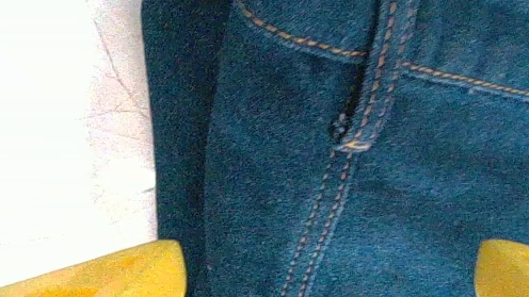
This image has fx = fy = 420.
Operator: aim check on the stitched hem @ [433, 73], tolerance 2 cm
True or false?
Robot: False.
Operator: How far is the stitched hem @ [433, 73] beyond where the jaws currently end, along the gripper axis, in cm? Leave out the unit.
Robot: 4.6
